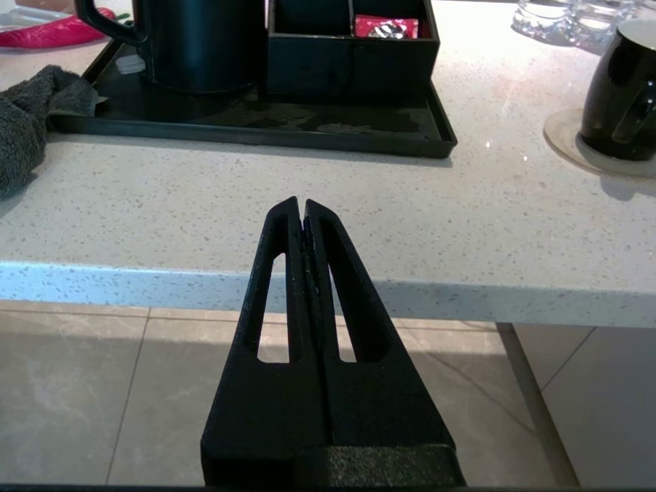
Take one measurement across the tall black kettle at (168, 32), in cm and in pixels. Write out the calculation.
Real span ~ 15.5 cm
Opposite edges: (104, 32), (264, 32)
Apparent span = 264 - 104 = 160 px
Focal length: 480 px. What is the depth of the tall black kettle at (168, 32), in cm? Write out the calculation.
Distance from the camera = focal length * real span / apparent span = 480 * 15.5 / 160 = 46.5 cm
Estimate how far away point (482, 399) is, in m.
1.20
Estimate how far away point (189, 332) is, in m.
1.35
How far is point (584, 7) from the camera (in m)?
0.59
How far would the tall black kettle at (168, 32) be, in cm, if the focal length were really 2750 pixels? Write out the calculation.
Distance from the camera = focal length * real span / apparent span = 2750 * 15.5 / 160 = 266.4 cm
